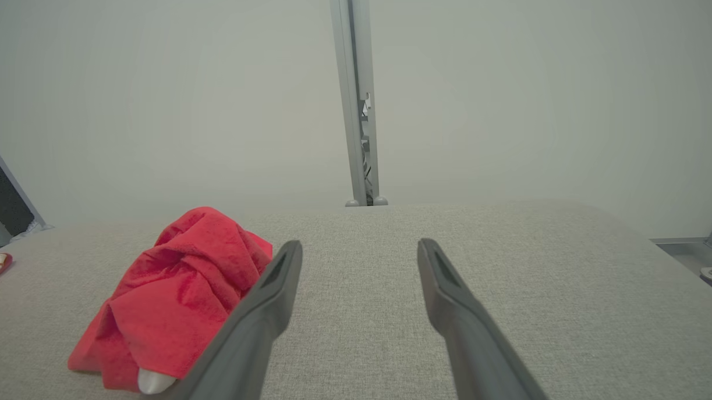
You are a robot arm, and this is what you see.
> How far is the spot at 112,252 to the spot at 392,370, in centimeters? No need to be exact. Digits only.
43
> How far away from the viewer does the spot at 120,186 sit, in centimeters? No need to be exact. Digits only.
80
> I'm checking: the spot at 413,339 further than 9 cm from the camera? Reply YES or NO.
YES
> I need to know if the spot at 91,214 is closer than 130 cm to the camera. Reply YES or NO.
YES
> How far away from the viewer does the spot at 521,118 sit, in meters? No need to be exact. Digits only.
0.66
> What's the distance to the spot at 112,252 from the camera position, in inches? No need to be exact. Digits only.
16
